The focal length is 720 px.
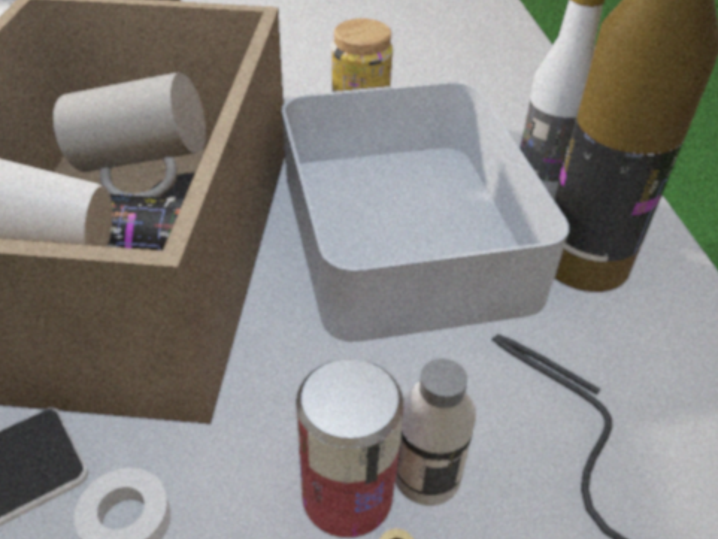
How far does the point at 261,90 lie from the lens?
2.176ft

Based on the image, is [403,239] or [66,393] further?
[403,239]

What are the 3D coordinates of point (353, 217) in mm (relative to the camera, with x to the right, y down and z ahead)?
(-6, -54, 744)

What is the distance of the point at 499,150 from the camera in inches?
28.91

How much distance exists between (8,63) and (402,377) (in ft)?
1.564

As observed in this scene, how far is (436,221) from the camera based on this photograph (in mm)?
742

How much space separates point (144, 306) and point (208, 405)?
112 mm

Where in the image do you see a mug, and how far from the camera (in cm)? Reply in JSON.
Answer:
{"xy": [132, 127], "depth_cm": 62.3}

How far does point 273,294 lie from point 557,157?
311 millimetres

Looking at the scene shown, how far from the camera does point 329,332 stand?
0.627 meters

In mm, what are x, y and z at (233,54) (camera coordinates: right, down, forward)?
(-129, -221, 743)

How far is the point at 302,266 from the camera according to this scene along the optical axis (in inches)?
27.25

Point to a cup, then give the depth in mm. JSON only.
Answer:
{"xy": [23, 203], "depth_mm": 537}

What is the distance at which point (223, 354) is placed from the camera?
0.582 meters

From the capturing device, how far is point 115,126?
62.5cm

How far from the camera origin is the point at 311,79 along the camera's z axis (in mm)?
956

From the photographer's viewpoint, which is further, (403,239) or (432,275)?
(403,239)

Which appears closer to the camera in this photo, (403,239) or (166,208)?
(166,208)

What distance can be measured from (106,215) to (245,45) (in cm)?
25.2
